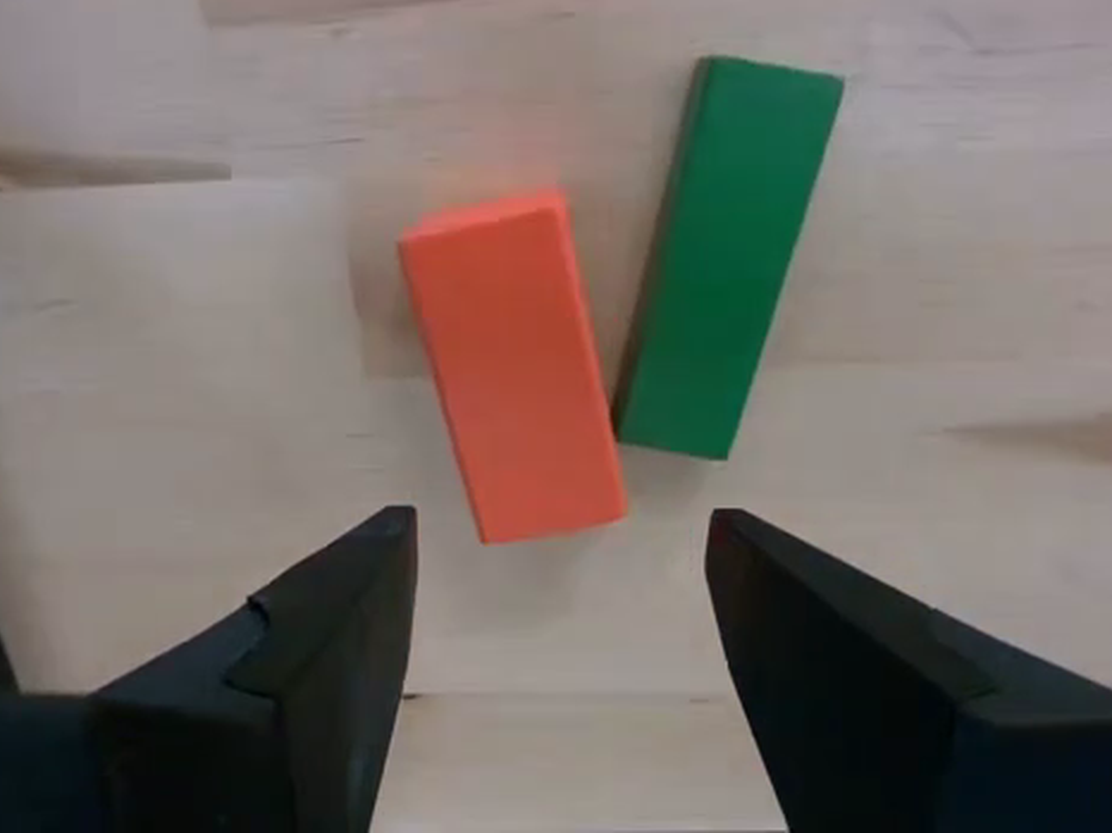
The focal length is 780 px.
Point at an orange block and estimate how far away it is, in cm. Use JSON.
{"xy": [490, 270], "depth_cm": 13.0}
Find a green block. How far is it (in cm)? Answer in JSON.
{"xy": [762, 115], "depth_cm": 13.7}
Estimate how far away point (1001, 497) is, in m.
0.176
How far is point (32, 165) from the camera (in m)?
0.157
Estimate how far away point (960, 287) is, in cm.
15.7
